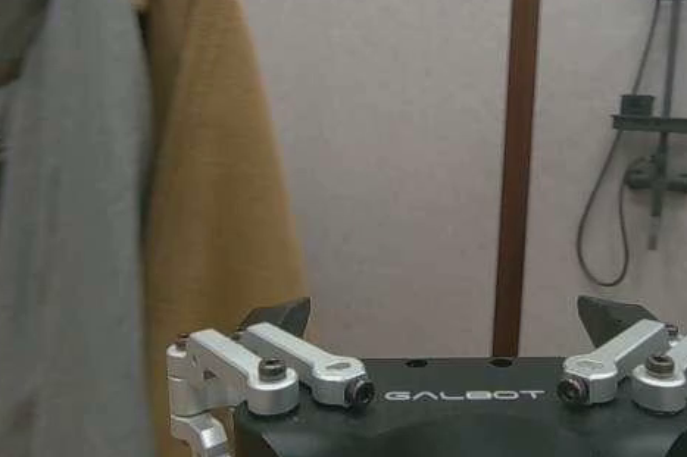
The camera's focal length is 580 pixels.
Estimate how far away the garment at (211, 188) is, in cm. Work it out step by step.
Physical size ≈ 9.1 cm
Edge pixels: (150, 194), (282, 183)
Apparent size = √((282 − 150)² + (194 − 183)²) = 132 px
Distance from the camera = focal length × physical size ÷ apparent size = 580 × 9.1 ÷ 132 = 40.0 cm
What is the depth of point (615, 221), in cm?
174.4
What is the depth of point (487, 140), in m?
1.892
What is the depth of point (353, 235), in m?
2.124
